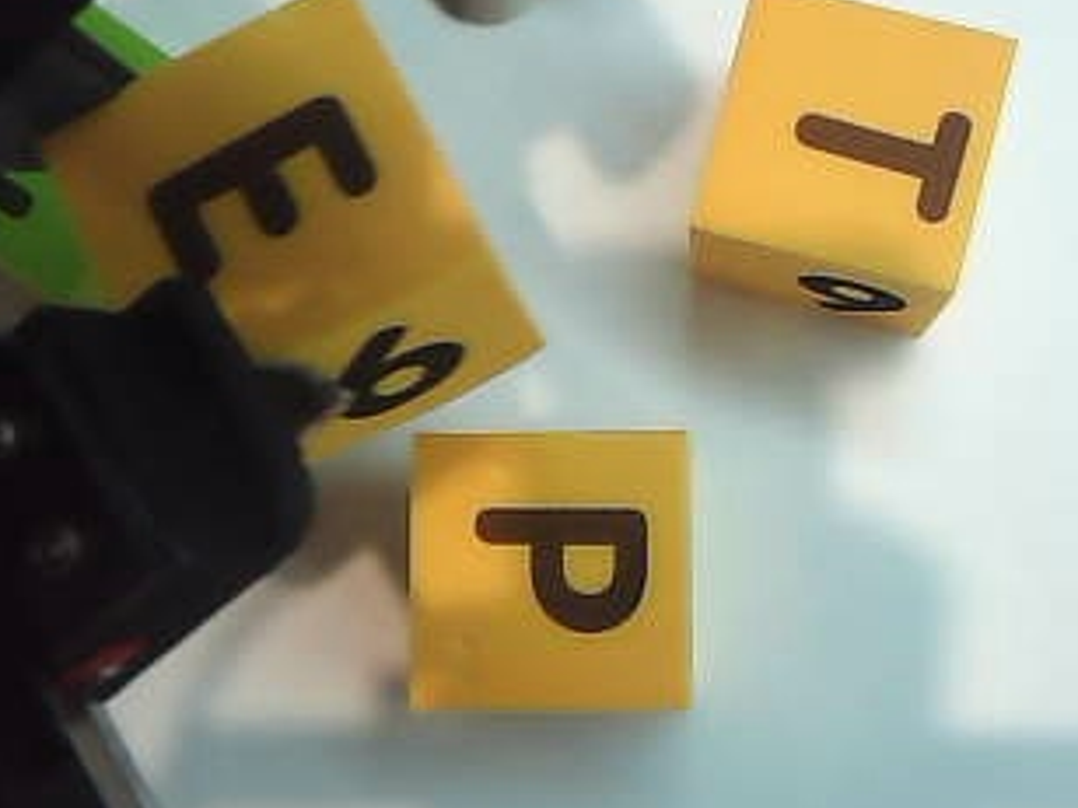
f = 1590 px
<question>How far should the jaws open to grab the P-topped block @ (551, 564)?</question>
<answer>50 millimetres</answer>
<question>I'd like the distance from the camera to the P-topped block @ (551, 564).</question>
<answer>285 millimetres</answer>
